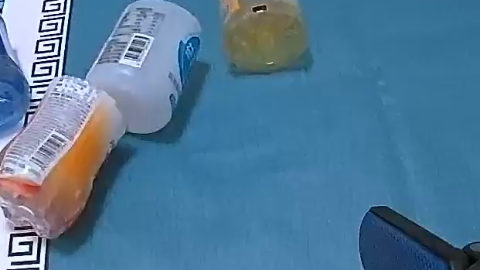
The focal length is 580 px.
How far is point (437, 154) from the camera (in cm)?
35.2
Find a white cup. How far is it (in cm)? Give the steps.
Position in the image: (151, 59)
Endpoints: (105, 41), (184, 87)
Size in pixels = sqrt((184 - 105)^2 + (87 - 41)^2) = 91 px
Actual size ≈ 5.9 cm
Distance from the camera = focal length * actual size / size in pixels = 580 * 5.9 / 91 = 37.6 cm
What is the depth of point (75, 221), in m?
0.338
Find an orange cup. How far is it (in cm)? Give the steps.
Position in the image: (55, 168)
Endpoints: (22, 130), (93, 183)
Size in pixels = sqrt((93 - 22)^2 + (183 - 130)^2) = 89 px
Actual size ≈ 5.2 cm
Distance from the camera = focal length * actual size / size in pixels = 580 * 5.2 / 89 = 33.9 cm
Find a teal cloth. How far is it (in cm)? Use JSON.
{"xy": [379, 87], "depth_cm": 39.5}
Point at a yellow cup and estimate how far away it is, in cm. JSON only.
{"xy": [260, 13], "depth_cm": 37.8}
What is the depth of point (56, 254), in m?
0.340
